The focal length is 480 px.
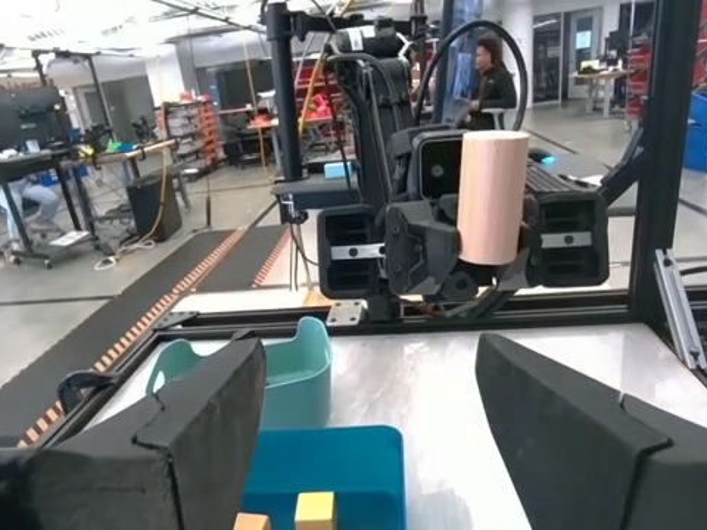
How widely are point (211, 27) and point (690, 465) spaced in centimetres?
596.1

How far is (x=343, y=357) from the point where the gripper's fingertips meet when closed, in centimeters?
57.3

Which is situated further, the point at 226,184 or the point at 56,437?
the point at 226,184

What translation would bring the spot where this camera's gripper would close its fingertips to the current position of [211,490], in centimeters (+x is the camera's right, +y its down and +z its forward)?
(-2.6, 1.4, -3.9)

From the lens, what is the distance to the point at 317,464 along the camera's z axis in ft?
1.460

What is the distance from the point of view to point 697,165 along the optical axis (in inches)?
162.34

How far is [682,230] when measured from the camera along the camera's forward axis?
311.7 cm

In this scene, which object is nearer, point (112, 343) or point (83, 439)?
point (83, 439)

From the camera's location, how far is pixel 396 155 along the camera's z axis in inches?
15.41

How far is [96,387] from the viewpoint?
2.089ft

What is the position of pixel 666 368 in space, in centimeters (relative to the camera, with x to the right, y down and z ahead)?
(36.7, 12.2, 57.4)

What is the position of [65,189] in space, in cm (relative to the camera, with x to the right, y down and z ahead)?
(-265.0, -69.8, 423.6)

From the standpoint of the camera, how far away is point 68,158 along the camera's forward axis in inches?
158.01

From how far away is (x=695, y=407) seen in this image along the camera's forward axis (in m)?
0.509

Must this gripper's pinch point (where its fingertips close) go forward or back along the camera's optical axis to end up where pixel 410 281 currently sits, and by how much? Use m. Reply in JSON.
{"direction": "forward", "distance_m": 0.189}

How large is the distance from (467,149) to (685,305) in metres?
0.525

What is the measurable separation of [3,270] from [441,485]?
4938 mm

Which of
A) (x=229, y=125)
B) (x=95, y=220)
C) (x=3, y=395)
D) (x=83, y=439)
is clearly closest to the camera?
(x=83, y=439)

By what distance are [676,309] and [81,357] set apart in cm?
270.3

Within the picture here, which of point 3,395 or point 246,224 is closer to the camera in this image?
point 3,395

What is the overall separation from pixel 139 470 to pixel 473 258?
209 mm

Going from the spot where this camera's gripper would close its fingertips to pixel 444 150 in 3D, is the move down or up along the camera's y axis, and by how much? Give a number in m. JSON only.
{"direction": "up", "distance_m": 0.101}

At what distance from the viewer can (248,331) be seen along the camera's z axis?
2.460ft

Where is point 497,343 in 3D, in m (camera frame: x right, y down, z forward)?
(0.030, 0.016, 0.100)

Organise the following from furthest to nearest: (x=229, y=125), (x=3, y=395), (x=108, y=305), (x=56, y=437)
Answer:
(x=229, y=125), (x=108, y=305), (x=3, y=395), (x=56, y=437)

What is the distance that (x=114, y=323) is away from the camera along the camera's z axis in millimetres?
2853

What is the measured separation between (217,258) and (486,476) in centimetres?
347.5
